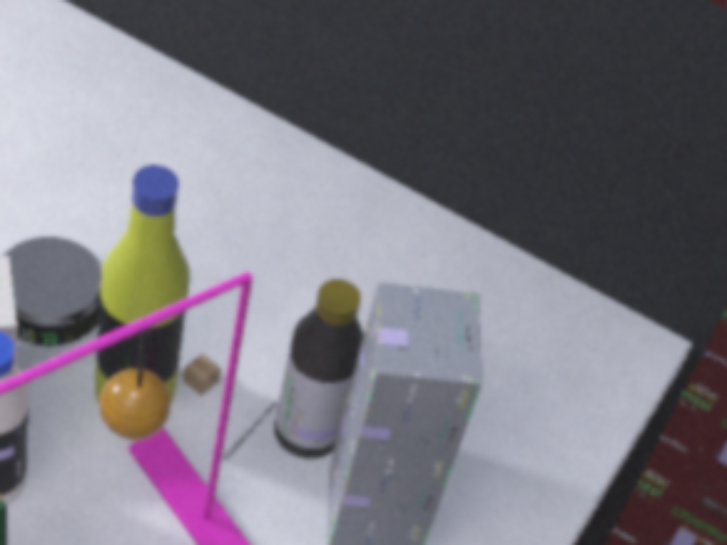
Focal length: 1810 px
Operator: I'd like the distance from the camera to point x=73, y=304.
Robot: 4.4 feet.
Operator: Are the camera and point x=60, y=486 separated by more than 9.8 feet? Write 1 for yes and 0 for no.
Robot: 0
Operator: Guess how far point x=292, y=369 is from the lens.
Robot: 4.1 feet.
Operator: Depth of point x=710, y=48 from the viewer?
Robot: 4.1 feet.
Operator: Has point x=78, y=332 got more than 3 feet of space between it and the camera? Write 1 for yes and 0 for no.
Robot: 1
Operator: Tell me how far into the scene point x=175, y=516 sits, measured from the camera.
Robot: 4.2 feet.
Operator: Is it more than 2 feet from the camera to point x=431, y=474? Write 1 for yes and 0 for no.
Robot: 1
